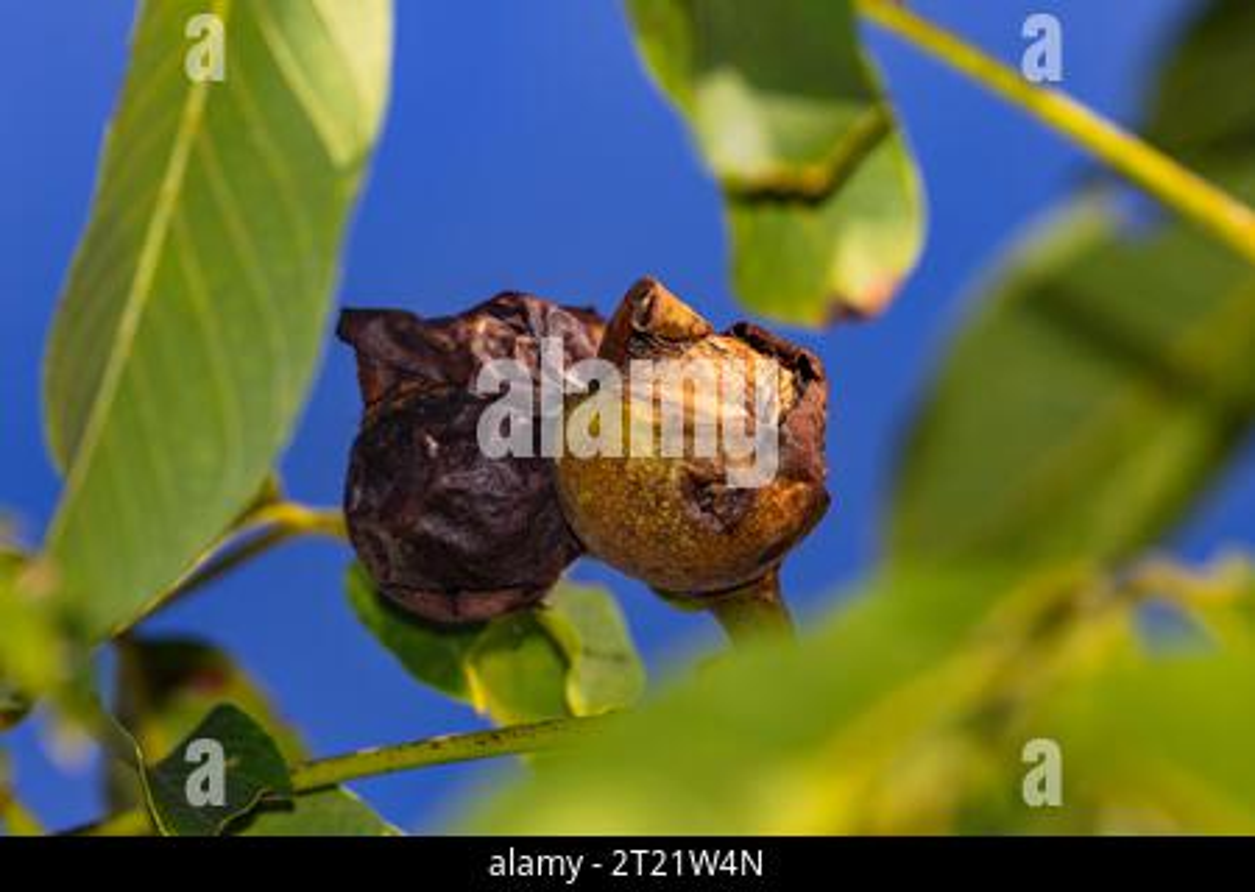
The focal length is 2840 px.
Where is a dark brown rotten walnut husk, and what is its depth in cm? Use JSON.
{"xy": [442, 464], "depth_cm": 43.9}
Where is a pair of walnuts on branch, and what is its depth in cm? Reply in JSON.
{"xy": [567, 497], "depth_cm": 43.0}
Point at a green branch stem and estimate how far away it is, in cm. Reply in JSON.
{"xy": [391, 762], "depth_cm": 42.6}
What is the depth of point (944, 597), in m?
0.28
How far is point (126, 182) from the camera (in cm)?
41.6
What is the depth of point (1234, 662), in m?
0.27
